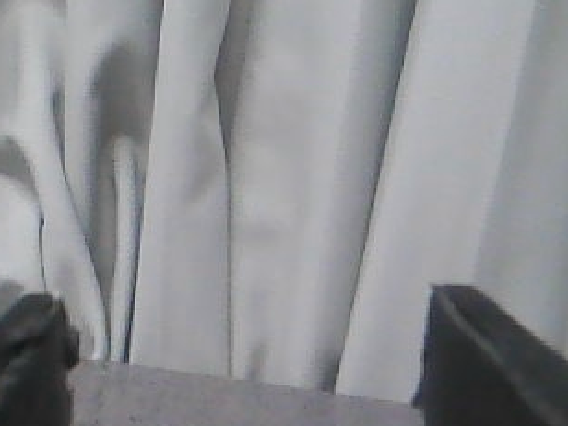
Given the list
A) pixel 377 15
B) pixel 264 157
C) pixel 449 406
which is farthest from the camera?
pixel 264 157

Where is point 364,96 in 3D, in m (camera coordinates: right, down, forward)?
(0.058, -0.083, 0.650)

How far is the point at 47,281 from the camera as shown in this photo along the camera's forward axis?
703 mm

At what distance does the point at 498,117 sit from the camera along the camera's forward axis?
63.4 centimetres

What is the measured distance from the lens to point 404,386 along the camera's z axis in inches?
27.72

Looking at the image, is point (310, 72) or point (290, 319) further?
point (290, 319)

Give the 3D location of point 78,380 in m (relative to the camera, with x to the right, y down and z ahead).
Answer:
(-0.153, 0.124, 0.685)

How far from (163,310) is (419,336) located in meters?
0.194

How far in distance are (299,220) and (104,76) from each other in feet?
0.598

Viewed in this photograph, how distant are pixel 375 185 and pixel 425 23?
125 millimetres

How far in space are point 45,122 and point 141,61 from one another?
3.59 inches

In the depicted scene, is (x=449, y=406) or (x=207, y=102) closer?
(x=449, y=406)

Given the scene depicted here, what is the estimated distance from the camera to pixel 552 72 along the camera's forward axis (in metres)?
0.639

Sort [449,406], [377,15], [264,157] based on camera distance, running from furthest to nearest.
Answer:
[264,157] > [377,15] > [449,406]

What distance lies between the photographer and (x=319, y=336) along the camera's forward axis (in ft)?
2.317

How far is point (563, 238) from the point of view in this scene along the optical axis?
0.684m

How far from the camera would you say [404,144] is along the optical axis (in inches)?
25.87

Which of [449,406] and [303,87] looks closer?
[449,406]

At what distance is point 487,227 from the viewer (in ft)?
2.153

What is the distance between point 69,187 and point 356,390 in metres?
0.270

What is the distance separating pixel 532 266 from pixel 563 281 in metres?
0.033

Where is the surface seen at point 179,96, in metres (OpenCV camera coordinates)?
(-0.075, -0.084, 0.647)

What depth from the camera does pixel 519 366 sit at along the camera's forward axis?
0.092 meters
